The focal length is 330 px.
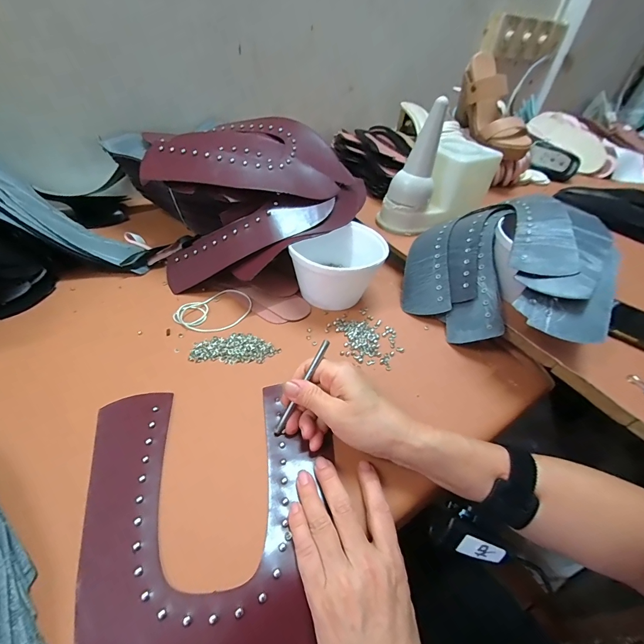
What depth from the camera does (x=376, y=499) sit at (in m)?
0.267

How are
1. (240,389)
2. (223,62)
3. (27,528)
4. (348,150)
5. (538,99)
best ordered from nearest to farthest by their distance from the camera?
(27,528)
(240,389)
(223,62)
(348,150)
(538,99)

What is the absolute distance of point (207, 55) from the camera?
0.594 metres

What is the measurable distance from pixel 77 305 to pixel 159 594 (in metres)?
0.347

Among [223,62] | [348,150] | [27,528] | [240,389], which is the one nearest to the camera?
[27,528]

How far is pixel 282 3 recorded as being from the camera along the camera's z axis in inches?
24.58

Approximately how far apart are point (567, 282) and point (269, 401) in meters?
0.326

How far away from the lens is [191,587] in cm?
21.9

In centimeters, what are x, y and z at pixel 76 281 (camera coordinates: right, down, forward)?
(-33.6, -5.3, 44.1)

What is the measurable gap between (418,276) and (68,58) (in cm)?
60.0

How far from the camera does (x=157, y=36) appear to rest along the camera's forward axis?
1.781 feet

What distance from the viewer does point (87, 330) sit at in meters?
0.379

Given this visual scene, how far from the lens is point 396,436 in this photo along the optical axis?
0.887 feet

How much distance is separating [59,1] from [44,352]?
1.589 feet

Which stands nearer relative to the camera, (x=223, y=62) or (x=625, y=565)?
(x=625, y=565)

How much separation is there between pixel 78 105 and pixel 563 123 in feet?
3.765

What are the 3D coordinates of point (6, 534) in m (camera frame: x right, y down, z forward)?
(-0.224, 0.151, 0.216)

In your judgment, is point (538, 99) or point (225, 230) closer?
point (225, 230)

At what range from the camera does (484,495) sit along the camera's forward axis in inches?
10.82

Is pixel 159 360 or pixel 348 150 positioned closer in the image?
pixel 159 360

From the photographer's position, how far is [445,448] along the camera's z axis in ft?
0.891

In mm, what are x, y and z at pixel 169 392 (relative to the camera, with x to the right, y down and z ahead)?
(-159, 75, 334)

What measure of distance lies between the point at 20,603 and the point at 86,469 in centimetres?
9.2
